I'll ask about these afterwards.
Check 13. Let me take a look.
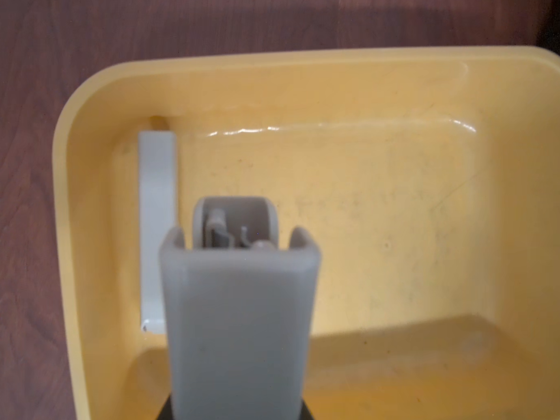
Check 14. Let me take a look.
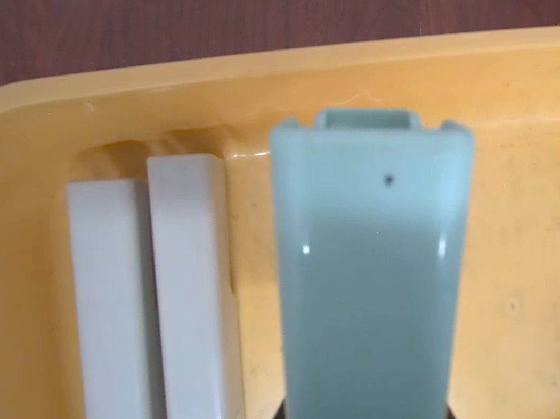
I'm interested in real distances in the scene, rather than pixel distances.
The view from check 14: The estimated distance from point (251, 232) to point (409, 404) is 15.7 cm.
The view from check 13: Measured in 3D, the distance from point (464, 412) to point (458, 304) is 8.7 cm.
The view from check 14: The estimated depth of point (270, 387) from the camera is 21.4 cm.
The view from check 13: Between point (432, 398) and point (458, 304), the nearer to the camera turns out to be point (432, 398).
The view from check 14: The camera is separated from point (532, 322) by 18.9 cm.
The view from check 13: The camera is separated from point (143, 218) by 18.6 cm.
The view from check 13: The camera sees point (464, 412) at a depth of 22.7 cm.
